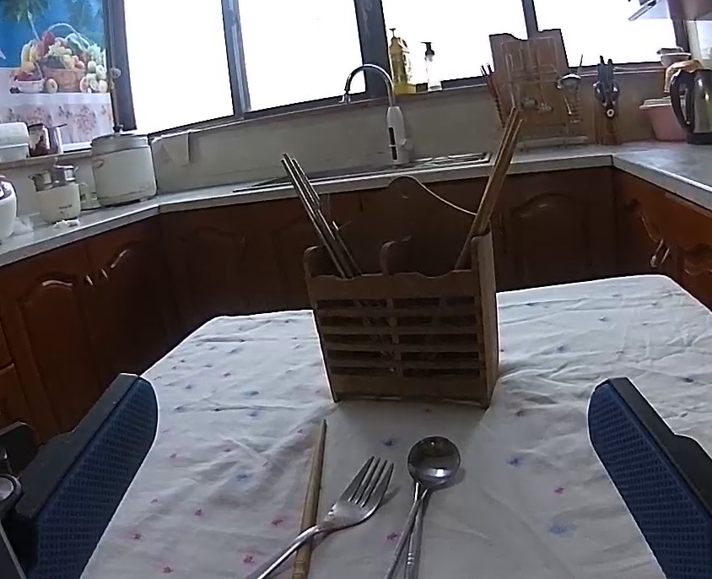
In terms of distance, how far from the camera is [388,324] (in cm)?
41.9

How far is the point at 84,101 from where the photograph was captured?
210.1 centimetres

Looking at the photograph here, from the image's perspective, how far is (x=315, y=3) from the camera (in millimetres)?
2008

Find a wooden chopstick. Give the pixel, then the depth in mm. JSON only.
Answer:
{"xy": [304, 554], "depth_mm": 273}

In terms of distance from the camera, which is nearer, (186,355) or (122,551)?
(122,551)

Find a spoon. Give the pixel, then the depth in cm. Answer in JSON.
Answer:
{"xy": [401, 544], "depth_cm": 27.5}

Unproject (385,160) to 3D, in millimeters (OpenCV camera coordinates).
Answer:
(114, -489, 1941)

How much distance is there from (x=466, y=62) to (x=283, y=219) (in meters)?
1.017

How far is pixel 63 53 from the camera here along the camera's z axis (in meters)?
1.930

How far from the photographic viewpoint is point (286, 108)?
2.081 m

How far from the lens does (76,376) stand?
1.278 metres

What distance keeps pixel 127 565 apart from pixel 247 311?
1429 millimetres

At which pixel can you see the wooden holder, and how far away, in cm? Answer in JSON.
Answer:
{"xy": [410, 325], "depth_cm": 41.2}

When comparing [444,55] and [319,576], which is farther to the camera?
[444,55]

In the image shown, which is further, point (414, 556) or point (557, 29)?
point (557, 29)

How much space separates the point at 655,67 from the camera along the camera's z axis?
162.7cm

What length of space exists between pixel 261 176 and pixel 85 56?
1.102m

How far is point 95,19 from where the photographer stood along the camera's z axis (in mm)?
2106

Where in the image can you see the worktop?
[612,494]

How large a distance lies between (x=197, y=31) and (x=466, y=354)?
232.5 cm

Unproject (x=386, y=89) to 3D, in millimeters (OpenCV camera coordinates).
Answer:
(116, -755, 1873)
